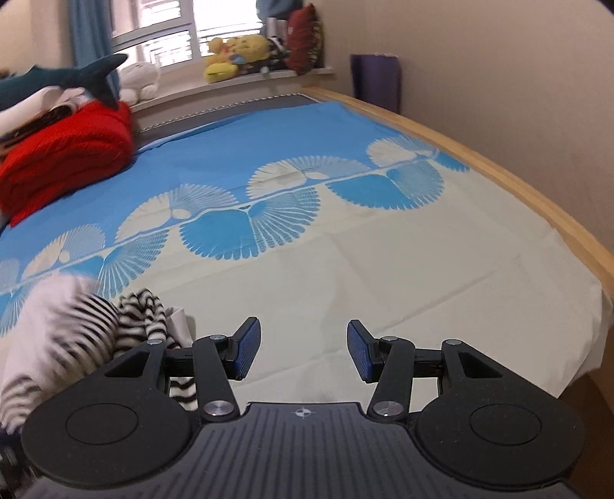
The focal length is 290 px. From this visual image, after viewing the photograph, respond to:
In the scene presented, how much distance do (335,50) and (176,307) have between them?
1.404 meters

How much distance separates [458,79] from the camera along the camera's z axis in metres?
0.813

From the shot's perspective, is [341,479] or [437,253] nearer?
[341,479]

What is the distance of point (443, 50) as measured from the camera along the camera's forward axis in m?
0.798

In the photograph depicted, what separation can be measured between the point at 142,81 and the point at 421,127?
1.255m

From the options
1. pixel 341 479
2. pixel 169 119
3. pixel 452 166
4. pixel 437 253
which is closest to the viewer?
pixel 341 479

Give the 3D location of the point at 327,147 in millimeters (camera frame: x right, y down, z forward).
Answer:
(59, -288, 724)

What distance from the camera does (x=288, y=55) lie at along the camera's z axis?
1.216 m

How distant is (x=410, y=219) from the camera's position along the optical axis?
18.66 inches

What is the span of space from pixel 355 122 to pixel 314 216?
20.69 inches

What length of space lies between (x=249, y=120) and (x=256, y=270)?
79.7cm

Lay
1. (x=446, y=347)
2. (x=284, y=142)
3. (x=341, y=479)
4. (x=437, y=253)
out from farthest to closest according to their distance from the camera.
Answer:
1. (x=284, y=142)
2. (x=437, y=253)
3. (x=446, y=347)
4. (x=341, y=479)

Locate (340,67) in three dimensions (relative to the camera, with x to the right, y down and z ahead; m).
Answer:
(0.181, -0.962, 1.225)

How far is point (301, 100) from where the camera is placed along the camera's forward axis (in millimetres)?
1167

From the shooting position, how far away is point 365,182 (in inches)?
22.64

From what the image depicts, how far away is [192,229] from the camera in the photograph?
1.646 ft

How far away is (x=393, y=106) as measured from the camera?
1.157 meters

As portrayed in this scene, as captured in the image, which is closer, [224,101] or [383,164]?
[383,164]

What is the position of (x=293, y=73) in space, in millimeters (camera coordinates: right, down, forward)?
(-59, -910, 1217)

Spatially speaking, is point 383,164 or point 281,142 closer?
point 383,164

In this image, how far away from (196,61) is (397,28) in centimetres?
144.2

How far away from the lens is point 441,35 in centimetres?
76.5

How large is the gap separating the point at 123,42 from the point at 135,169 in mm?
1496
